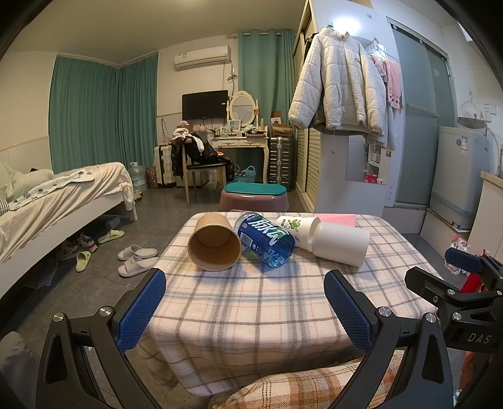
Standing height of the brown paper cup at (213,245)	84 mm
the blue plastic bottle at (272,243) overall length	120 mm
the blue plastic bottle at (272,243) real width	61 mm
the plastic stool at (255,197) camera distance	873 mm
